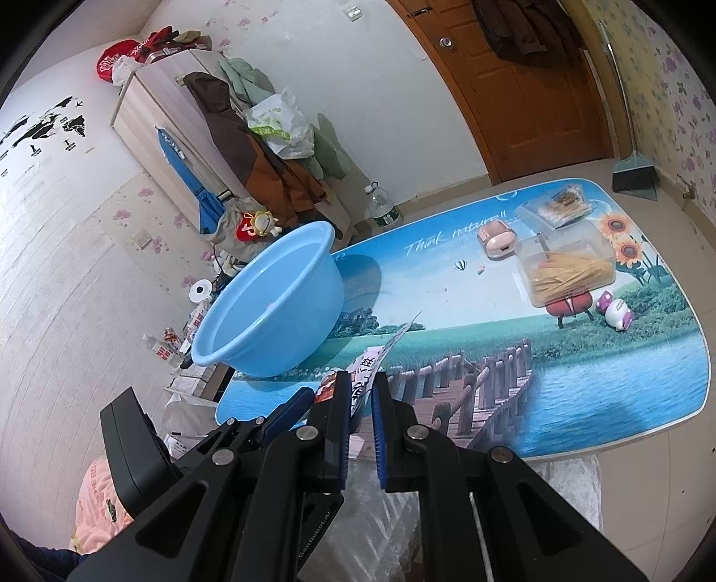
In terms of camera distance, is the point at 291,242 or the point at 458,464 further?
the point at 291,242

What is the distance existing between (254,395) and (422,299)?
25.4 cm

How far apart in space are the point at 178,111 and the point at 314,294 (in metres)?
1.29

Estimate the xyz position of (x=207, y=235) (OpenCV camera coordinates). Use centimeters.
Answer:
(-70.4, -33.4, 110.8)

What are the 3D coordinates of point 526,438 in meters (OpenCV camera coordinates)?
(0.109, 0.086, 0.139)

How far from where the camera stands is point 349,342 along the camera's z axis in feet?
1.02

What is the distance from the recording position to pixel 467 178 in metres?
1.46

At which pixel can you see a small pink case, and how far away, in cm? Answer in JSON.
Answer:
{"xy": [497, 239], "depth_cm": 25.4}

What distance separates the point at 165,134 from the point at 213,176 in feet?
1.14

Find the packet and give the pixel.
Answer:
(381, 358)

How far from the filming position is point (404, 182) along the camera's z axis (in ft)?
5.23

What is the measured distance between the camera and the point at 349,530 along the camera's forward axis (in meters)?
0.19

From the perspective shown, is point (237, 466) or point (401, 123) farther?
point (401, 123)

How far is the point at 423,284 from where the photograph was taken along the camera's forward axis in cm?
31.2

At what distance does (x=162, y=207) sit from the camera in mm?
1136

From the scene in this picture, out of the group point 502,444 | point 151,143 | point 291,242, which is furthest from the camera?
point 151,143

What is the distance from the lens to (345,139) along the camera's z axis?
1456 mm

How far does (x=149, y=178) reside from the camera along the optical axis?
1.06 m

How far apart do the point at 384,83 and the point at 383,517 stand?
170.6 cm
